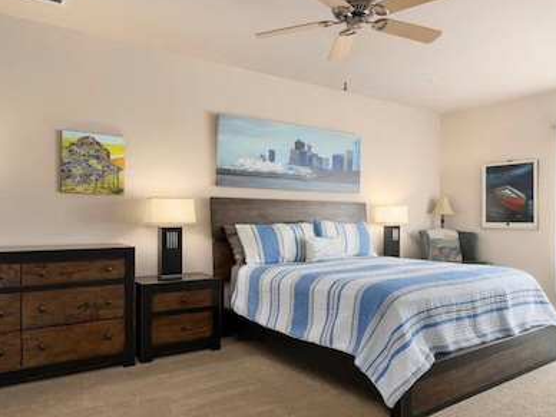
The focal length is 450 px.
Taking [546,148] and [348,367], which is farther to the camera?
[546,148]

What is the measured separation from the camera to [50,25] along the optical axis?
375 cm

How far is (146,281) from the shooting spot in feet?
12.5

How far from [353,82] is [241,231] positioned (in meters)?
2.22

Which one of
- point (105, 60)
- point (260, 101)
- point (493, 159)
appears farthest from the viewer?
point (493, 159)

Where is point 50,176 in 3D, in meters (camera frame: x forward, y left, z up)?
(3.75, 1.86, 0.25)

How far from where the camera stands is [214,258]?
451 cm

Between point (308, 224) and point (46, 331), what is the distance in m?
2.64

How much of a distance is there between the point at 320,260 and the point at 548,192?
3.08 m

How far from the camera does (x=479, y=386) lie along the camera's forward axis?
292 centimetres

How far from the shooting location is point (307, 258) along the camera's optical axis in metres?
4.41

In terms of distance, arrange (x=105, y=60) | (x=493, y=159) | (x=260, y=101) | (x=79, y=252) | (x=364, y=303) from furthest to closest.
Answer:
1. (x=493, y=159)
2. (x=260, y=101)
3. (x=105, y=60)
4. (x=79, y=252)
5. (x=364, y=303)

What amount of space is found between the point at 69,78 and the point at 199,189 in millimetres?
1485

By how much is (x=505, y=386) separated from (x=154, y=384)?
2463mm

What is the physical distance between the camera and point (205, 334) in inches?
154

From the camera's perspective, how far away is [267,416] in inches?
103

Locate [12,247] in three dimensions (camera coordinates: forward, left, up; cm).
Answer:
(349, 202, -30)

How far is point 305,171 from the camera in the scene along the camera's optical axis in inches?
204

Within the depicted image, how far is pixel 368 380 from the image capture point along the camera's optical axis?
2742mm

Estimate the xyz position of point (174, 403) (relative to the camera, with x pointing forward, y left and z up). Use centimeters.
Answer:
(282, 65, -123)

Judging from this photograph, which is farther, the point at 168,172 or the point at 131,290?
the point at 168,172

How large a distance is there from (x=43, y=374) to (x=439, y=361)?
270 centimetres

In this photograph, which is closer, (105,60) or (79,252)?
(79,252)
